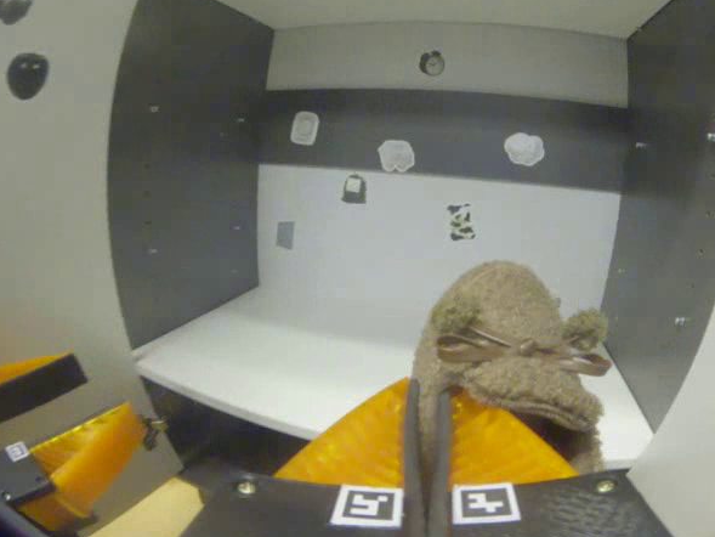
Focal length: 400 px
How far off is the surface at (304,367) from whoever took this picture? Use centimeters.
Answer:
38.4
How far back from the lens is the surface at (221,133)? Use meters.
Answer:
0.442
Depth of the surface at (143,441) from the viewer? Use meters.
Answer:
0.340
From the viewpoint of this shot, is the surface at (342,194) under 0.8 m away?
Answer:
Yes
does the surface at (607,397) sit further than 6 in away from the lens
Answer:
Yes
